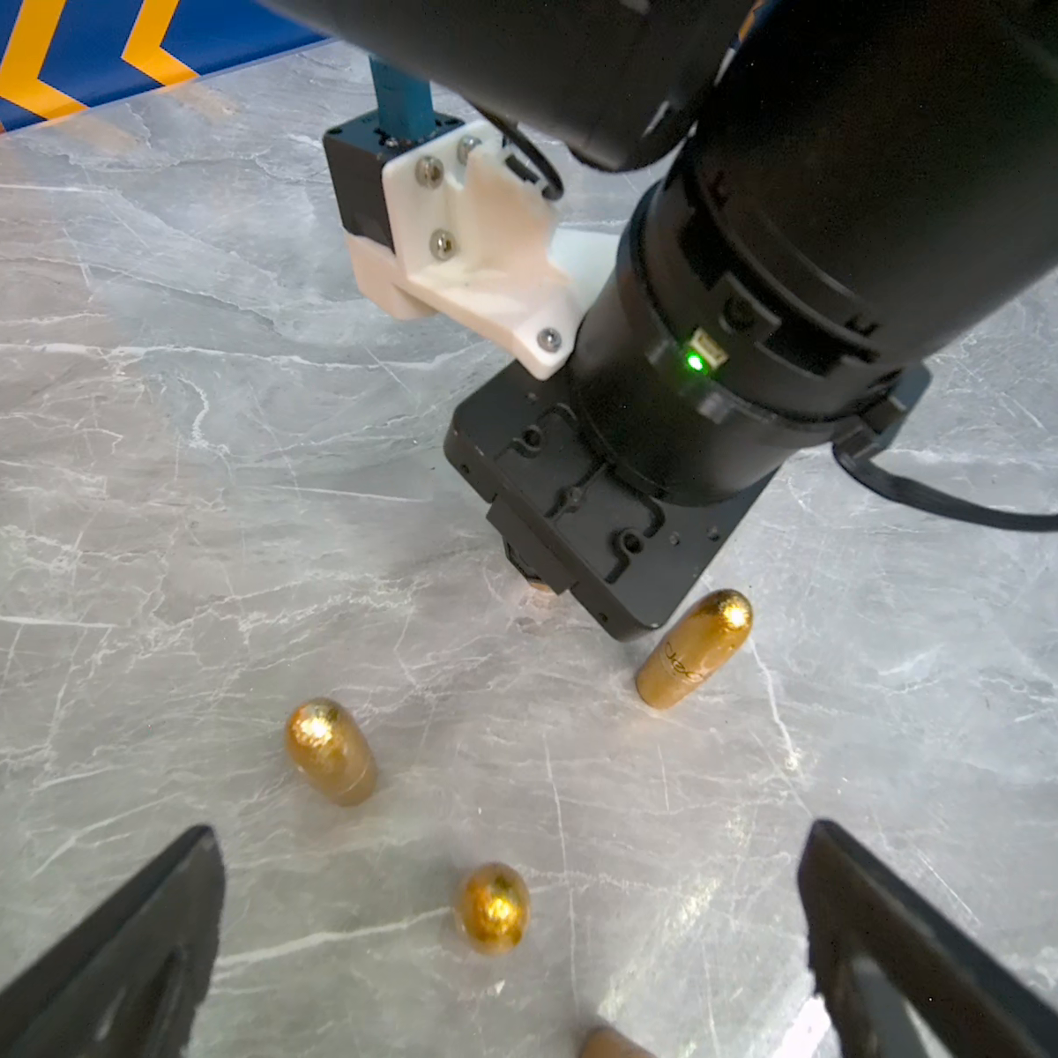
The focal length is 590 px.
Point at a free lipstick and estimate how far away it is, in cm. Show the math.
Location: (493, 906)
Opposite edges: (458, 908), (530, 908)
Size in pixels = 530 - 458 = 72 px
Physical size ≈ 1.6 cm
Depth = focal length · physical size / size in pixels = 590 · 1.6 / 72 = 13.1 cm
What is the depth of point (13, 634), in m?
0.219
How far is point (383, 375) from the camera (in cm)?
29.8
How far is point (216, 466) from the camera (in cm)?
26.3
